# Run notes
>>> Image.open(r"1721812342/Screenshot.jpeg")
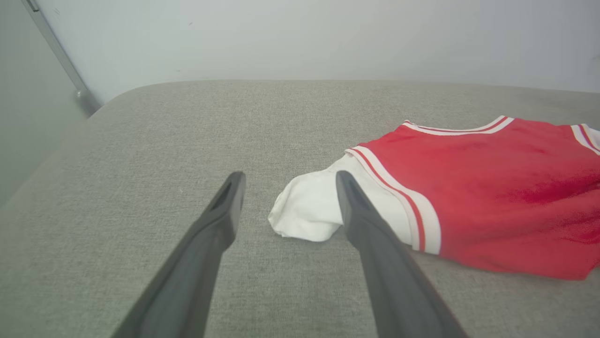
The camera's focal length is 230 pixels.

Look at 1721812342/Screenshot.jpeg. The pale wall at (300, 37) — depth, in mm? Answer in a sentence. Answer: Along the camera's viewing axis, the pale wall at (300, 37) is 528 mm out.
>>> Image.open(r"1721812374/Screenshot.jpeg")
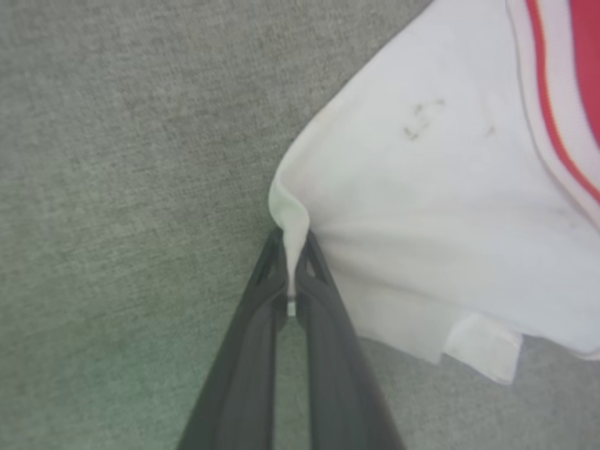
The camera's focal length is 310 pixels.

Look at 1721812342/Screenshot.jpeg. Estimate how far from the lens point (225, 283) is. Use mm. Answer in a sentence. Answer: The distance from the camera to point (225, 283) is 159 mm.
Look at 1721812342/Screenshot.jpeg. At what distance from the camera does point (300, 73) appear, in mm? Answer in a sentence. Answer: Point (300, 73) has a depth from the camera of 586 mm.
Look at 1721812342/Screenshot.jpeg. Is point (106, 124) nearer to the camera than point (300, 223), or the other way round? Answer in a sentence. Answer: Checking point (300, 223) against point (106, 124), the one with less depth is point (300, 223).
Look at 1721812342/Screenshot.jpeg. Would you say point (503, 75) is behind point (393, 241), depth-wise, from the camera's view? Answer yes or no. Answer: Yes
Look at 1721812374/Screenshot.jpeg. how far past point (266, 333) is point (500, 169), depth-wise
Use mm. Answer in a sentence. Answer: The depth offset of point (500, 169) relative to point (266, 333) is 35 mm.
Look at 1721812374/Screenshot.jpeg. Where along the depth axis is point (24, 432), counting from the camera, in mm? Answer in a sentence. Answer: Relative to the camera, point (24, 432) sits at a depth of 93 mm.
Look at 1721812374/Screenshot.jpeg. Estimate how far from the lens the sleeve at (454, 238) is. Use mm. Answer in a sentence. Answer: The distance between the camera and the sleeve at (454, 238) comes out to 103 mm.
